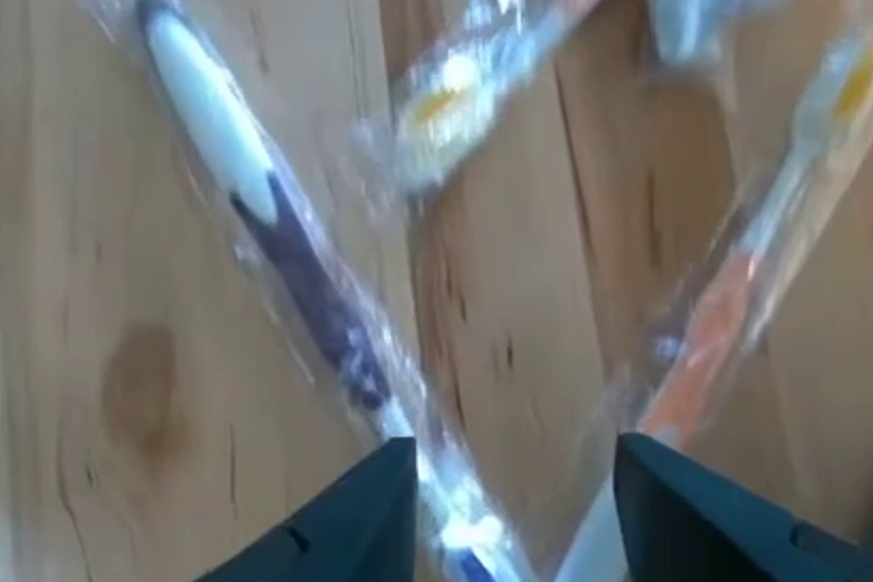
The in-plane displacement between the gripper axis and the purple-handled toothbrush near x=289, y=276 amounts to 2.0 in to the left and 0.5 in up.
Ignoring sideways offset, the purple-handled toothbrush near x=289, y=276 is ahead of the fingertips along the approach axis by 2.4 in.
